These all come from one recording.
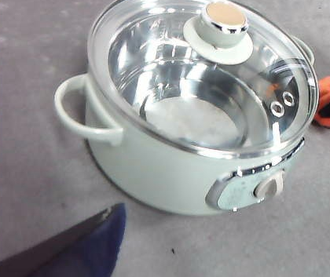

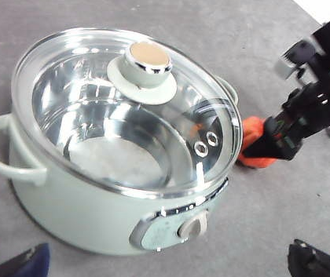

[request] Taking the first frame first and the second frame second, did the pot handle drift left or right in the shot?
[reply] Left
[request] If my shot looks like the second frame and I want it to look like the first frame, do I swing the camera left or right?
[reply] Left
